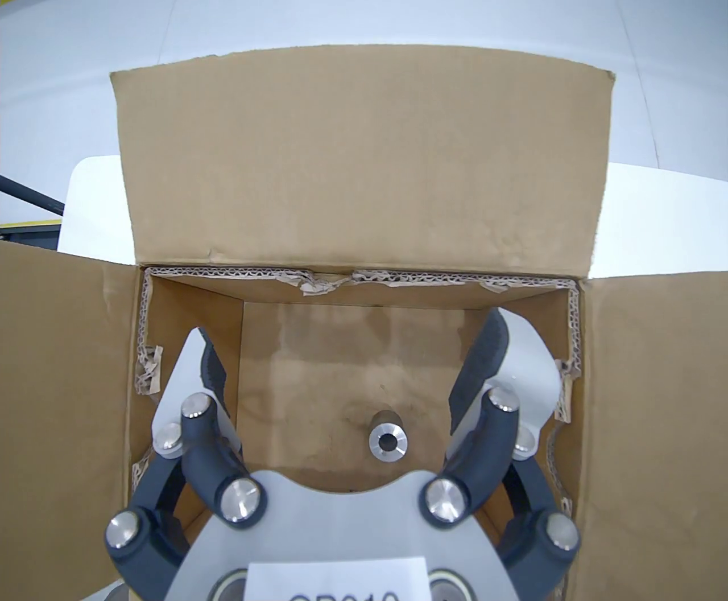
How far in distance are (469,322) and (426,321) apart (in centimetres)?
5.1

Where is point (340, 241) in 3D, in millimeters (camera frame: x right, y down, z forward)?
(-11, -36, 174)

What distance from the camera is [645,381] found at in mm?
158

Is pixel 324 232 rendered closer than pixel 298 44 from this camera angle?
Yes

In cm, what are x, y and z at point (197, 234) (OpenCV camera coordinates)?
(-10.8, -4.3, 18.0)

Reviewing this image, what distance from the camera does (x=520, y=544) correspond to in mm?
65

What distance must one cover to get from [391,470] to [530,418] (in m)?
0.29

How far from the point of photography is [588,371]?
0.562 feet

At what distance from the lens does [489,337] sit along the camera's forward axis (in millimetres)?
96

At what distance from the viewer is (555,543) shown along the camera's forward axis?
62mm

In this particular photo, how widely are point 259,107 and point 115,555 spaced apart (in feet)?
0.66

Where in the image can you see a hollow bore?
(387, 440)

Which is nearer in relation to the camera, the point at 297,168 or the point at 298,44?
the point at 297,168

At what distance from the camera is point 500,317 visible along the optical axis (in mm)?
97

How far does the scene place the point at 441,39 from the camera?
3.510 feet

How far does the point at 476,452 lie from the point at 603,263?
1.261ft

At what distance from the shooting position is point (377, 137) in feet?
0.52

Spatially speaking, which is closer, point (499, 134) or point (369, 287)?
point (499, 134)
